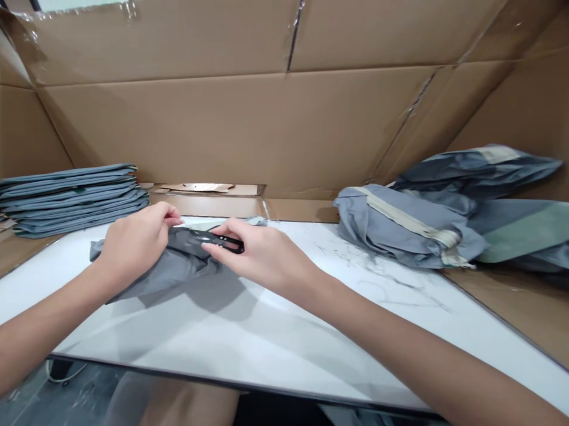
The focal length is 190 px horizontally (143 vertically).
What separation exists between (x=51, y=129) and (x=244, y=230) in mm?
790

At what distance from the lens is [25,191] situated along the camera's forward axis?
0.796ft

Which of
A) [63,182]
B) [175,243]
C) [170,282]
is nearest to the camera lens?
[170,282]

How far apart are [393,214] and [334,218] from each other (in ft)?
0.410

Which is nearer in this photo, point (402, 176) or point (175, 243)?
point (175, 243)

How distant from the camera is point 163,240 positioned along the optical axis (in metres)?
0.180

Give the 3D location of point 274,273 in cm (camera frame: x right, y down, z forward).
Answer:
(-0.9, 7.1, 17.4)

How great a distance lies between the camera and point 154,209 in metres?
0.170

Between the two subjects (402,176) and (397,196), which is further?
(402,176)

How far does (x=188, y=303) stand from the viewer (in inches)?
10.30

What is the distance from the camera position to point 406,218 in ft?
1.736

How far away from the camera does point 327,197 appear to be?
2.466 feet

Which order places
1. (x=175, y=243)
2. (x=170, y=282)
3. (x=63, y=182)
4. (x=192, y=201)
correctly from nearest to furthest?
1. (x=170, y=282)
2. (x=175, y=243)
3. (x=63, y=182)
4. (x=192, y=201)

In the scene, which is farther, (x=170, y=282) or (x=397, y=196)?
(x=397, y=196)

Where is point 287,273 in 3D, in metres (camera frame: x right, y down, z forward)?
(0.002, 0.071, 0.177)

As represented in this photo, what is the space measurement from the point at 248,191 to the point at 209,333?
0.593m

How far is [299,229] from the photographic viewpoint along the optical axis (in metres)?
0.542

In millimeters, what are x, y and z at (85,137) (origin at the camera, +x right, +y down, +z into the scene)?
(-624, -340, 416)

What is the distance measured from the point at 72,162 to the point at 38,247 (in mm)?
447

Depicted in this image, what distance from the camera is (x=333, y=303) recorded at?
0.184 meters

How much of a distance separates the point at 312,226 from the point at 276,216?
0.100 metres

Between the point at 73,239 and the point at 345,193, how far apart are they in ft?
2.307

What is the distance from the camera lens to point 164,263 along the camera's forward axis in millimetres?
203
